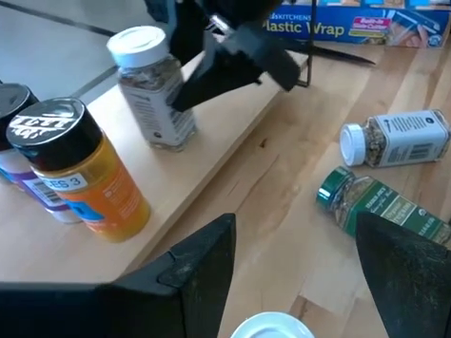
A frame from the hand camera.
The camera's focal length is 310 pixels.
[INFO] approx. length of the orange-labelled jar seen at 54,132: 12 cm
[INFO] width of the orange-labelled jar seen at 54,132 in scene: 4 cm
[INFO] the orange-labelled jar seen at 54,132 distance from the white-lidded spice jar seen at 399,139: 29 cm
